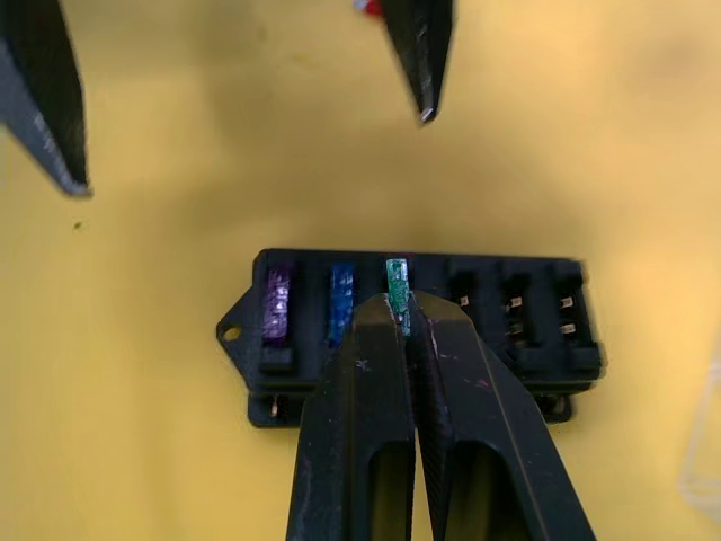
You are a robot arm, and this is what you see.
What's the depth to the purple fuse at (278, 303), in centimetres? The purple fuse at (278, 303) sits about 11.1 cm away.
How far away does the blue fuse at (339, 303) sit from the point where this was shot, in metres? Maybe 0.115 m.
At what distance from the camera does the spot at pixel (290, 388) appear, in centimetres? Its depth is about 10.8 cm.
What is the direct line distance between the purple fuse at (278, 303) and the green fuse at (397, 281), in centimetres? 3.1 cm or so.
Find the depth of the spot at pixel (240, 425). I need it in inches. Approximately 4.6 in.
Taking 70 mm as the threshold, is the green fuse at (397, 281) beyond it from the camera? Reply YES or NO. YES
